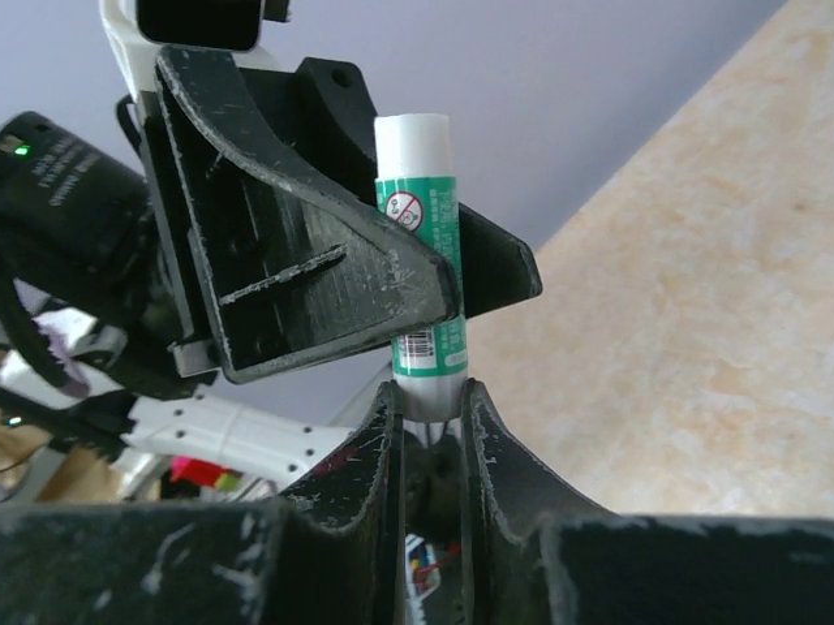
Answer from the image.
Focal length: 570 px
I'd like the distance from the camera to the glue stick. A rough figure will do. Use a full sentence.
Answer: The depth of the glue stick is 13 cm.
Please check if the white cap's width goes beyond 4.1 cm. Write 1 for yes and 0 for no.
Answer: 0
